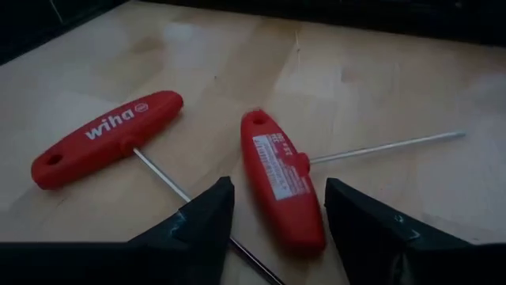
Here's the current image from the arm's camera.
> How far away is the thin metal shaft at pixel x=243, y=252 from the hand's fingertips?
My estimate: 3.0 centimetres.
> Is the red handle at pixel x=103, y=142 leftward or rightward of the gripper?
The answer is left.
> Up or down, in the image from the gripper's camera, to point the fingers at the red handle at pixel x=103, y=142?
Up, toward the red handle at pixel x=103, y=142.
